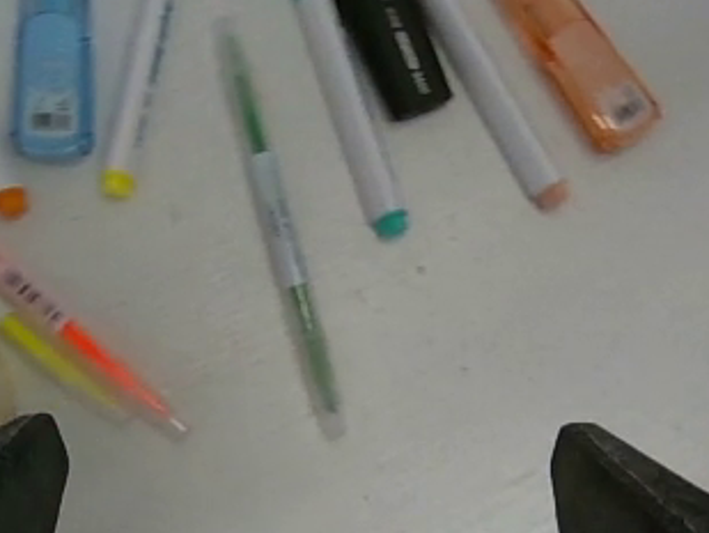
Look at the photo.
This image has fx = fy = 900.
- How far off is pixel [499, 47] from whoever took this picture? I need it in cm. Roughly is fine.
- around 35 cm
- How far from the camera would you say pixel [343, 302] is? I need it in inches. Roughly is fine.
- around 13 in
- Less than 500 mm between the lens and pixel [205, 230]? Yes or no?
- yes
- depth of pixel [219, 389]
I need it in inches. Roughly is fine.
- around 12 in
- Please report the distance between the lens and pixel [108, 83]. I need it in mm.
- around 323 mm
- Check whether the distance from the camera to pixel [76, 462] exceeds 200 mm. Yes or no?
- yes
